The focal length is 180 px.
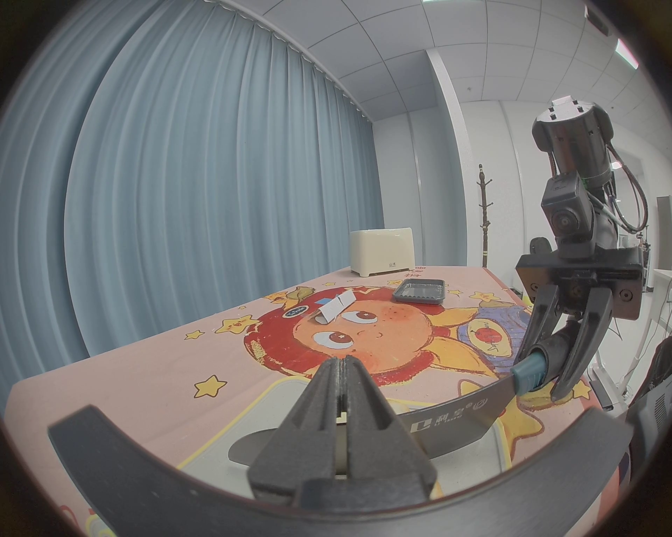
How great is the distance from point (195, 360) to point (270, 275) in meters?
0.912

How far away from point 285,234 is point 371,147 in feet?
7.652

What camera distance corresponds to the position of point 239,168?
85.2 cm

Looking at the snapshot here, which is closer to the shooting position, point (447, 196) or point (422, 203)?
point (447, 196)

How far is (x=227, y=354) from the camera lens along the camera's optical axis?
20.9 centimetres

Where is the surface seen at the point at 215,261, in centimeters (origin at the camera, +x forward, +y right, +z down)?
(78.6, -58.1, -2.8)

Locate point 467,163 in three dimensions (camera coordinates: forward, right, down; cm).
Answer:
(120.1, 111.0, -87.5)

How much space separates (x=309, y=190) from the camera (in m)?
1.332

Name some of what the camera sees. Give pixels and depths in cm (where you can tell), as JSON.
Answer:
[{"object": "small grey tray", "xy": [419, 290], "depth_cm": 40.3}, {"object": "knife", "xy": [448, 419]}, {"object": "cream toaster", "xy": [381, 252], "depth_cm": 61.7}]

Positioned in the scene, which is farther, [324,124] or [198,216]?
[324,124]

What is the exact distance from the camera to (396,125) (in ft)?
7.971

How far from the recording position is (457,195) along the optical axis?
1611mm

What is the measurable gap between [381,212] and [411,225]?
50.6cm

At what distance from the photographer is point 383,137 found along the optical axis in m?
2.584

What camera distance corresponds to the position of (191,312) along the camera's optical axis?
2.247ft

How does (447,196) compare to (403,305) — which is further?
(447,196)

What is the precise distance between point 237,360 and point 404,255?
60.6 cm

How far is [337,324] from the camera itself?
0.948 feet
